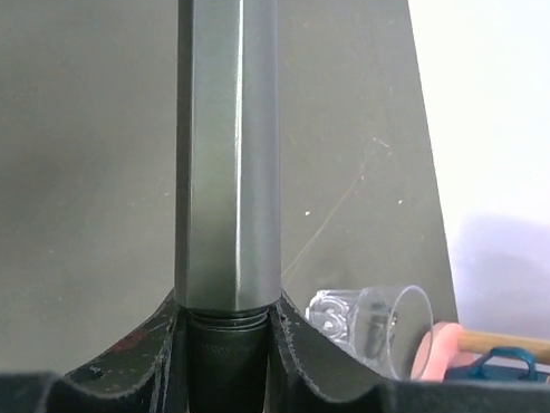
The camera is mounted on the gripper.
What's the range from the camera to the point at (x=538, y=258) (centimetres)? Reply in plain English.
From the viewpoint of this photo, the point at (x=538, y=258) is 62.7 cm away.

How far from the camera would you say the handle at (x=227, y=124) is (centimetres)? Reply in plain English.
The distance from the camera to the handle at (x=227, y=124) is 10.7 cm.

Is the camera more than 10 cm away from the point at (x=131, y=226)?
Yes.

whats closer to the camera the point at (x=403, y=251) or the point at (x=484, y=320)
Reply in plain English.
For the point at (x=403, y=251) versus the point at (x=484, y=320), closer to the camera is the point at (x=403, y=251).

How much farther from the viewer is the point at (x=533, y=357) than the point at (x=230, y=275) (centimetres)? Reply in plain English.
Depth-wise, the point at (x=533, y=357) exceeds the point at (x=230, y=275) by 38.7 cm.

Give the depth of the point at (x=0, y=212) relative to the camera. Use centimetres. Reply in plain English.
The point at (x=0, y=212) is at a depth of 22.3 cm.

